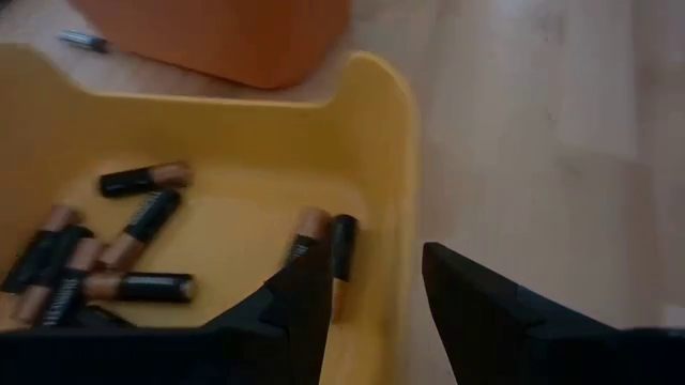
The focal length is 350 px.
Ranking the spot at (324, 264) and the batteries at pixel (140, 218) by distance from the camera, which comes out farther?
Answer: batteries at pixel (140, 218)
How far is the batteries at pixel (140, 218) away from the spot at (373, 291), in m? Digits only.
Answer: 0.122
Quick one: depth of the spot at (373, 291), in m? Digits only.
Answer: 0.157
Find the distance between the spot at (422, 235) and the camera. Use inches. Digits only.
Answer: 6.9
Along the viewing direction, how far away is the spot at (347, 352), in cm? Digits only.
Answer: 14.8
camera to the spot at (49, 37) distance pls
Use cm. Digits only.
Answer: 28.3
